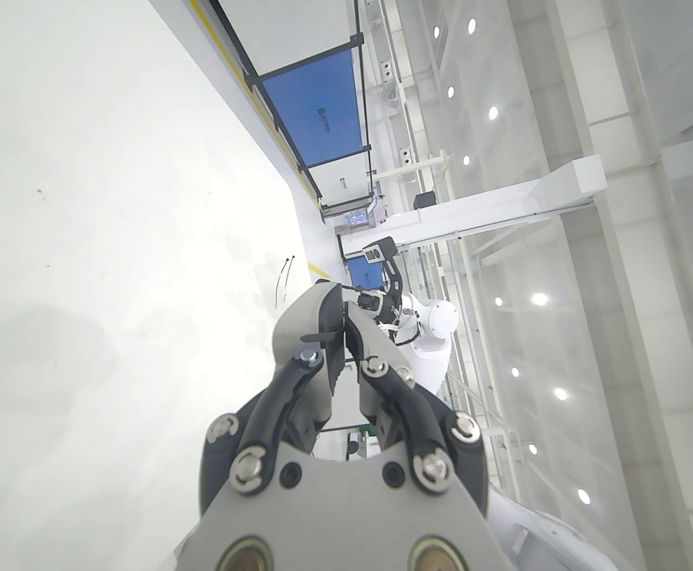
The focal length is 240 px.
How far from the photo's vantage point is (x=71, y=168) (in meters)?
0.17

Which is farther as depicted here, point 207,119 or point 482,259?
point 482,259

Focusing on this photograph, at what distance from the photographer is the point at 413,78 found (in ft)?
13.52

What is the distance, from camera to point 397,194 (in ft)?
13.52

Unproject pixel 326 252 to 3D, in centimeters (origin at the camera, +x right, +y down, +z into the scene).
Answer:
(-11.8, -41.7, 284.2)

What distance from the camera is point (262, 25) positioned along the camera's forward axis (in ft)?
4.09

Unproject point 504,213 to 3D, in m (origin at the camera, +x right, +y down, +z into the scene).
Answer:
(1.991, -0.891, 2.867)

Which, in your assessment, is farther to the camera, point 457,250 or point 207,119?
point 457,250

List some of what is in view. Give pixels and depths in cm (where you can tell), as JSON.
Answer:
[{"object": "table", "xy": [109, 162], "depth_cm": 20.4}, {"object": "zip tie", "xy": [288, 272]}]

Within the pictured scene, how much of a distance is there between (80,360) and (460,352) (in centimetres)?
523.9

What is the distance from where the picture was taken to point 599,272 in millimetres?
2586

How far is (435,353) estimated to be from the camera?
46.5 centimetres

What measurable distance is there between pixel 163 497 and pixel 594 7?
4.35 m

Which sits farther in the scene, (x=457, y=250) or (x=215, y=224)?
(x=457, y=250)

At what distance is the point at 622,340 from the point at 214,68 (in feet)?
13.50

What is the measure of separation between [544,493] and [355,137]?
18.425 ft

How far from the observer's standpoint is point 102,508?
0.16 m

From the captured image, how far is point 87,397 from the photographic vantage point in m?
0.16
